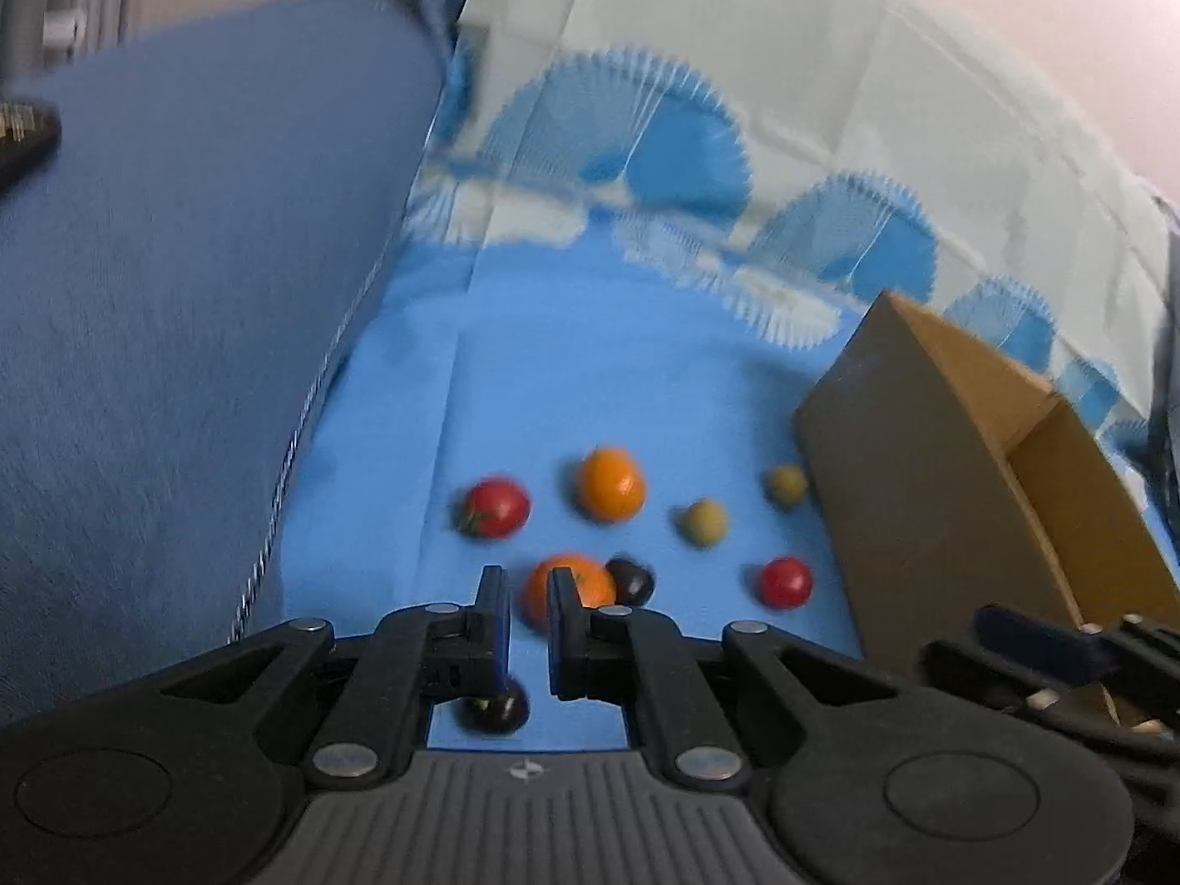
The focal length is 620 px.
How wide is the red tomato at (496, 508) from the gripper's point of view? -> about 3.3 cm
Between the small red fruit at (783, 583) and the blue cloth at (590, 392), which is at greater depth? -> the blue cloth
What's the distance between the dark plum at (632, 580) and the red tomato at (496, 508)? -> about 7.3 cm
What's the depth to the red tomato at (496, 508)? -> about 29.0 cm
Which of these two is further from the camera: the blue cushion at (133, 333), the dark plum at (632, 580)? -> the dark plum
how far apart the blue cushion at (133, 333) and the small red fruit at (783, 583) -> about 32.4 cm
